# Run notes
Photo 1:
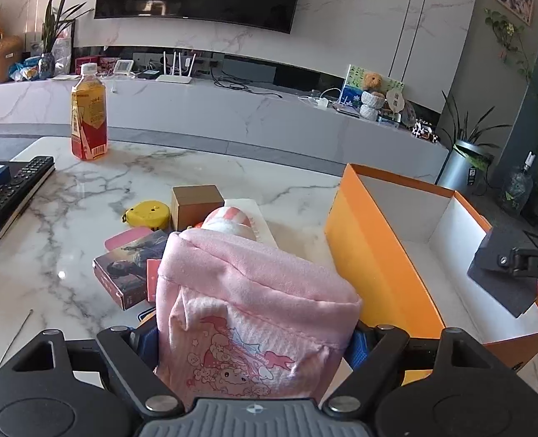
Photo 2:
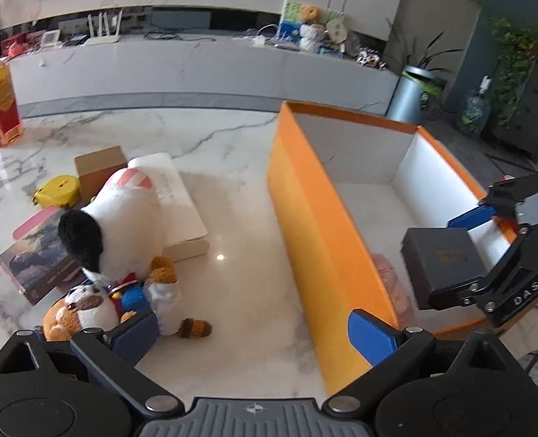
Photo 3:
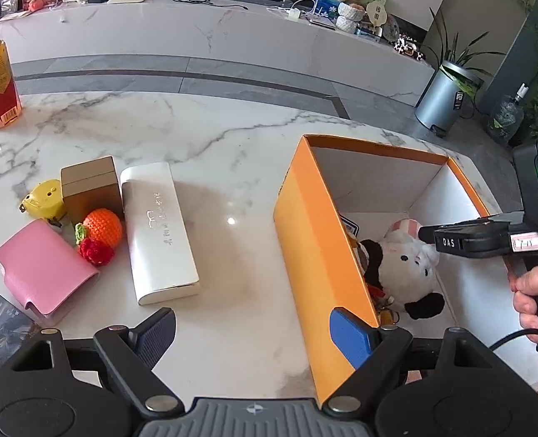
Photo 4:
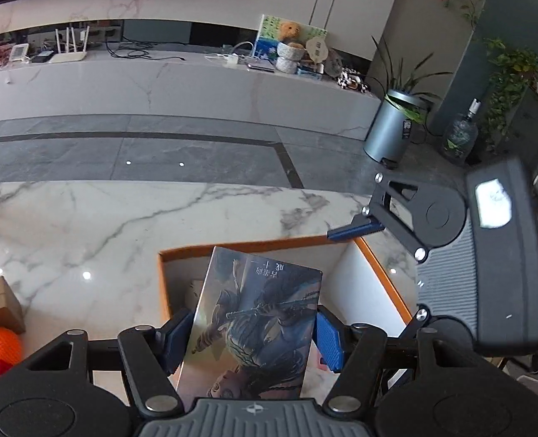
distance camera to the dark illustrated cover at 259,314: 13 cm
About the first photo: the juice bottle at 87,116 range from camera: 46 cm
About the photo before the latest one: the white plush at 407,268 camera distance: 26 cm
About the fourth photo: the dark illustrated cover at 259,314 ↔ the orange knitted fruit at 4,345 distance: 28 cm
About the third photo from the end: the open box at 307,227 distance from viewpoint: 28 cm
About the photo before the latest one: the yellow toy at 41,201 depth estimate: 27 cm
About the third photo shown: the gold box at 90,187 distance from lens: 25 cm
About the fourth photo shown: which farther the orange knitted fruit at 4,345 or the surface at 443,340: the orange knitted fruit at 4,345
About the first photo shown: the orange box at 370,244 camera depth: 33 cm
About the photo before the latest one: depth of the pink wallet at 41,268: 23 cm
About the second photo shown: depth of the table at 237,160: 44 cm
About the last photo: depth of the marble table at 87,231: 38 cm
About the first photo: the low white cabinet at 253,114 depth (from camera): 168 cm
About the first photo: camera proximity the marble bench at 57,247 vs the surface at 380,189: the marble bench at 57,247
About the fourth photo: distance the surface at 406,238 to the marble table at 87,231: 39 cm
